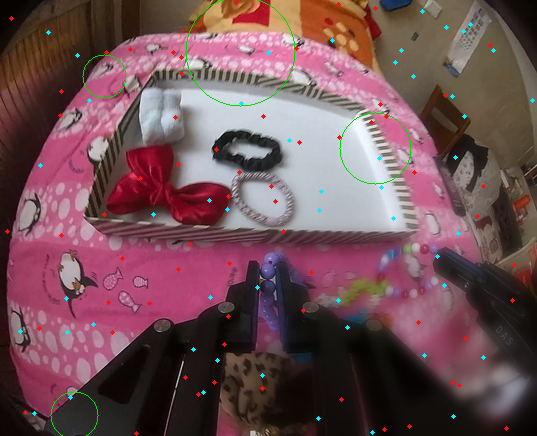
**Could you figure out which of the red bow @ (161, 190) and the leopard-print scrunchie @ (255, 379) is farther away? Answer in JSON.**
{"value": "red bow"}

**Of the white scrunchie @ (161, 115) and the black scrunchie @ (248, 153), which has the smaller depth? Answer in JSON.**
{"value": "white scrunchie"}

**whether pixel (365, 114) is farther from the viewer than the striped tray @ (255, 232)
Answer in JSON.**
{"value": true}

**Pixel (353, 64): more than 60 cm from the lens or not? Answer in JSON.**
{"value": false}

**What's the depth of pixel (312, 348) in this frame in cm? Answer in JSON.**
{"value_cm": 6.4}

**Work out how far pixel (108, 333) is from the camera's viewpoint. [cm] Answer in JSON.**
{"value_cm": 11.3}

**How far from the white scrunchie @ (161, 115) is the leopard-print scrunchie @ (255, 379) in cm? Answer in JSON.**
{"value_cm": 23.5}

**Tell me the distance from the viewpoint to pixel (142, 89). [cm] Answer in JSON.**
{"value_cm": 17.7}

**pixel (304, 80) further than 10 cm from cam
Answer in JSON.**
{"value": true}

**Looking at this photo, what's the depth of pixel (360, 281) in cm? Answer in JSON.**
{"value_cm": 18.8}

